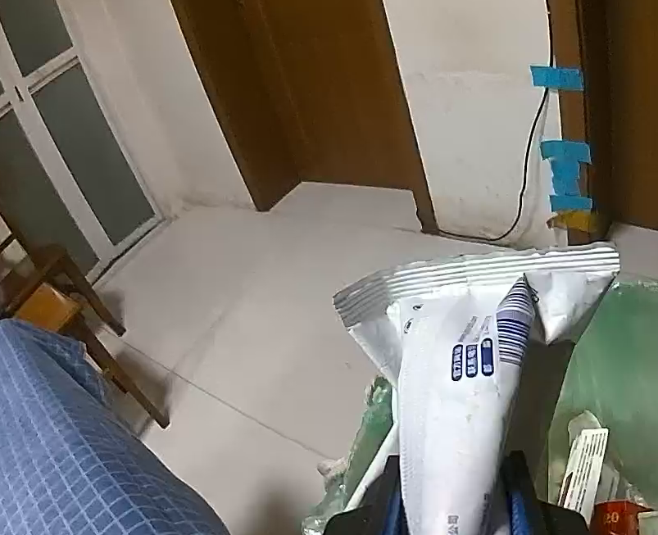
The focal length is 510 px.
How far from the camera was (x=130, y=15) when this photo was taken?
1925 millimetres

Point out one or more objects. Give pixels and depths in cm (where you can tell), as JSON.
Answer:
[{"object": "white plastic wrapper", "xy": [461, 400], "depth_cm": 10.6}, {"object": "blue checked cloth", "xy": [3, 506]}]

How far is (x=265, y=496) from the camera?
1.08 m

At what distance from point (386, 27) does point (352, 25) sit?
0.35 m

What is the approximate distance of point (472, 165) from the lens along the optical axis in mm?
1345

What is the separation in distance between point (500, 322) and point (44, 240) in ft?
8.05

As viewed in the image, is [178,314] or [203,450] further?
[178,314]

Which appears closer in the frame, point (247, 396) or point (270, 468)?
point (270, 468)

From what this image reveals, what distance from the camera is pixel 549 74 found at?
40.29 inches

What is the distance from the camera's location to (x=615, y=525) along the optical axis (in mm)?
228

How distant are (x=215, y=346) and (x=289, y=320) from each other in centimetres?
26.2

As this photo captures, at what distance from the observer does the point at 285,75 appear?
75.01 inches

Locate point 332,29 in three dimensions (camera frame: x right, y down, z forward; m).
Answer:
(-0.032, -0.817, 1.611)

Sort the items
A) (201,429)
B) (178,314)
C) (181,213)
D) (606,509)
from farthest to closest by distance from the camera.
(181,213), (178,314), (201,429), (606,509)

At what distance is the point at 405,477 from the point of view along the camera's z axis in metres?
0.10

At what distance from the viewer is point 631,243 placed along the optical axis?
1.28 meters

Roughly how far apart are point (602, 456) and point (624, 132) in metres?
1.21

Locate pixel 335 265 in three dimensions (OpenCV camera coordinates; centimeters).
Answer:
(2.1, -0.8, 168.1)
